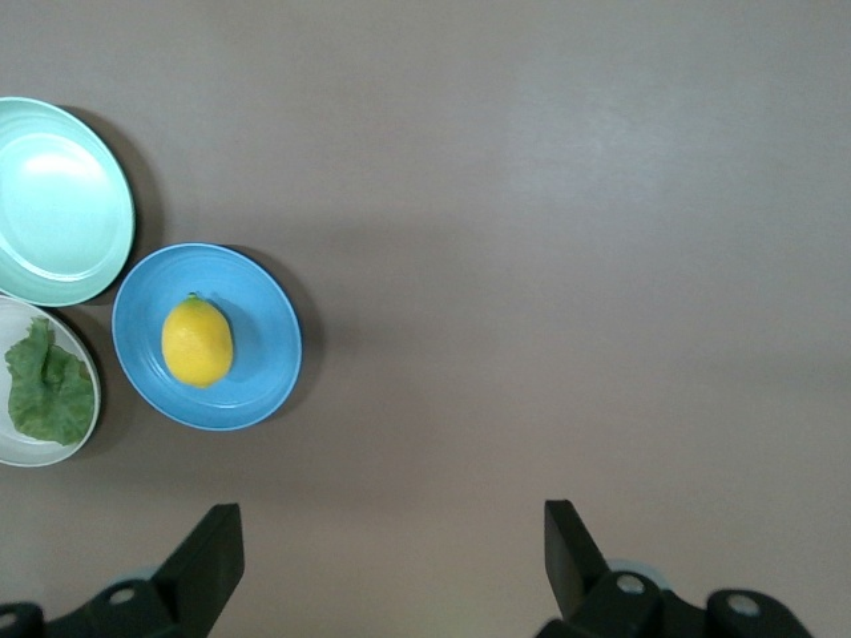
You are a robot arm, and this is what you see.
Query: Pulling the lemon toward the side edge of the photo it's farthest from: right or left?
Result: right
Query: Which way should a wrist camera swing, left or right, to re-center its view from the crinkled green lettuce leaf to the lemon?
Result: right
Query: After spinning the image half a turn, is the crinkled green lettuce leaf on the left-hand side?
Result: no
